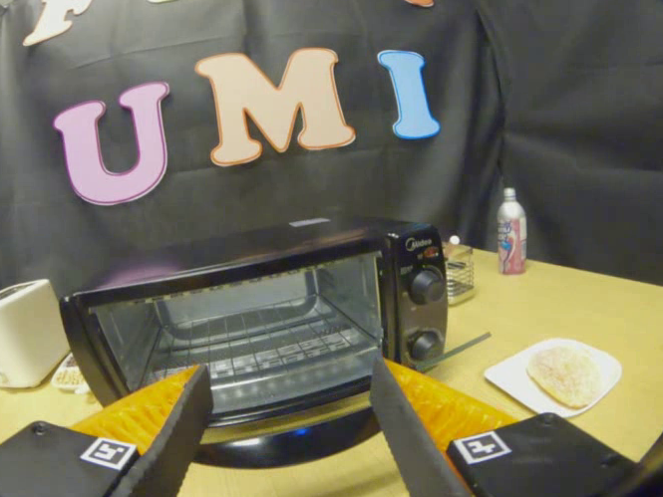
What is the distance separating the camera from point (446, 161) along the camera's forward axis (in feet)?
2.948

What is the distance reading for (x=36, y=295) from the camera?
1.226 ft

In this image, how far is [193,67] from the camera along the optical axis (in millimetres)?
610

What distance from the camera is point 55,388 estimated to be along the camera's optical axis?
310mm

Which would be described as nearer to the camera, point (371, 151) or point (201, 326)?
point (201, 326)

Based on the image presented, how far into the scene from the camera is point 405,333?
1.001 ft

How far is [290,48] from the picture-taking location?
0.679m

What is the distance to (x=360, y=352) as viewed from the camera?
0.354 m

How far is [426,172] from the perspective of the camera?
893 mm

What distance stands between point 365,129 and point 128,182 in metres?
0.602

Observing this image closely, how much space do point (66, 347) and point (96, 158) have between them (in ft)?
1.567

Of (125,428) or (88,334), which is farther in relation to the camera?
(88,334)

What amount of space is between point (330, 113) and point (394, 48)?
1.148ft

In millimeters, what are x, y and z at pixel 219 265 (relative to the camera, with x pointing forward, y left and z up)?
(229, 81, -14)

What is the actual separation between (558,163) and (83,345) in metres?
1.175

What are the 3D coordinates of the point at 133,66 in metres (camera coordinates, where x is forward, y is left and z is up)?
(0.554, 0.458, 0.506)

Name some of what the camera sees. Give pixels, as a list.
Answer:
- bread (563, 374)
- already-open toaster oven (259, 320)

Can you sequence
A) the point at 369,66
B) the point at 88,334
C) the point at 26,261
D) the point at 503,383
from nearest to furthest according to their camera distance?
the point at 88,334, the point at 503,383, the point at 26,261, the point at 369,66
